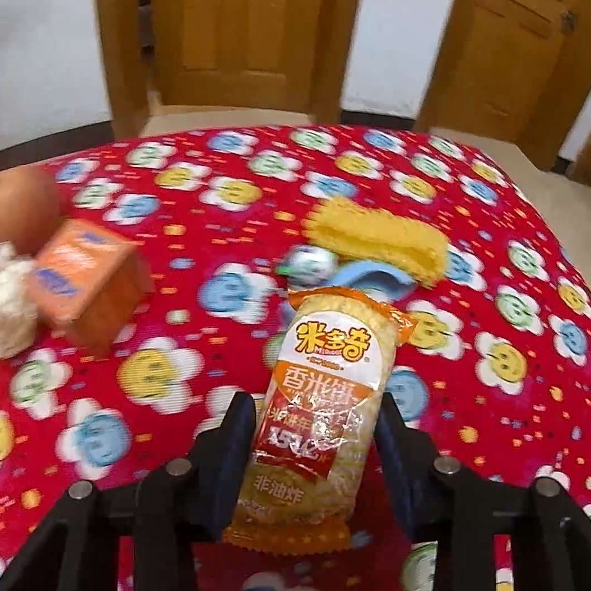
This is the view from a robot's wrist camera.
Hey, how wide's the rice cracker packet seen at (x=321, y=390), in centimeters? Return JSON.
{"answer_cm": 3.5}
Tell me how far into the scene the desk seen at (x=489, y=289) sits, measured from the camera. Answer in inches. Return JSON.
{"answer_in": 8.2}
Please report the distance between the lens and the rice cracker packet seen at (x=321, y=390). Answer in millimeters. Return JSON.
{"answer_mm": 105}
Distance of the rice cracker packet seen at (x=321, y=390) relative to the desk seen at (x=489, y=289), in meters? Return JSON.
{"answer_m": 0.158}
